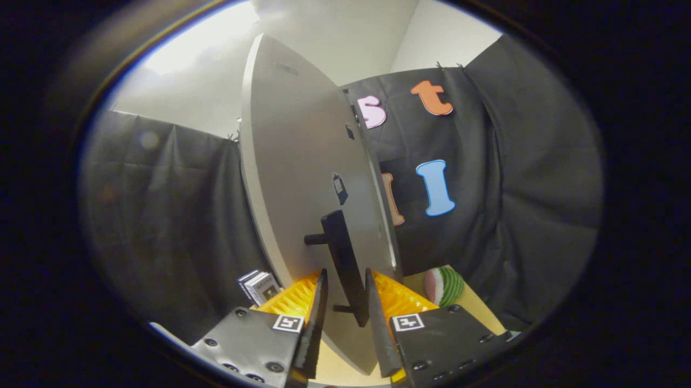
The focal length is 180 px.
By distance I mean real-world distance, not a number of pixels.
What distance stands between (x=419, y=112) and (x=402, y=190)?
459mm

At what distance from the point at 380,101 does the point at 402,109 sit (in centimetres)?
12.4

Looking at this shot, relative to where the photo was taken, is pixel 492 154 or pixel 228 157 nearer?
pixel 492 154

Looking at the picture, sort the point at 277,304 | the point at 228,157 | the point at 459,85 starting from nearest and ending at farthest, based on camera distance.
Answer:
1. the point at 277,304
2. the point at 459,85
3. the point at 228,157

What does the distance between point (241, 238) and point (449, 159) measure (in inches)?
46.52

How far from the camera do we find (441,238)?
0.804 m

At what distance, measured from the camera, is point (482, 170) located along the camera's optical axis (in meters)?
0.668

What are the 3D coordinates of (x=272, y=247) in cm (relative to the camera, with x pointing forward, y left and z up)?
(11.2, 5.4, -3.7)

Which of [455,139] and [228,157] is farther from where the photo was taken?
[228,157]

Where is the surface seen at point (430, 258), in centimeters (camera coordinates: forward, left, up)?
(83.9, -43.5, -35.5)

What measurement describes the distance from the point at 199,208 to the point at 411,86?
131.1cm

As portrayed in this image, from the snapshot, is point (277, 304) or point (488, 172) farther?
point (488, 172)

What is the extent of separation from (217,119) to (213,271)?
4.580 feet

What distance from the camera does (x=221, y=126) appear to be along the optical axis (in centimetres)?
105.4

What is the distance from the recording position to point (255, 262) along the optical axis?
2.772 ft

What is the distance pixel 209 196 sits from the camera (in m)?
0.743

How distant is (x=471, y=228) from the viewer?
0.746 meters

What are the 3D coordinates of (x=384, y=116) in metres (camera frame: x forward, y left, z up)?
(0.767, -0.171, 0.476)

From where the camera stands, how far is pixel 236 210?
0.853 metres

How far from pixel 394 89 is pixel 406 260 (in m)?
1.048

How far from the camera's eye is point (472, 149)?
0.669 meters

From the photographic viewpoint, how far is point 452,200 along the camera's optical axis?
2.474 ft

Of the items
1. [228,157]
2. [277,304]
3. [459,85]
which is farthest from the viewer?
[228,157]
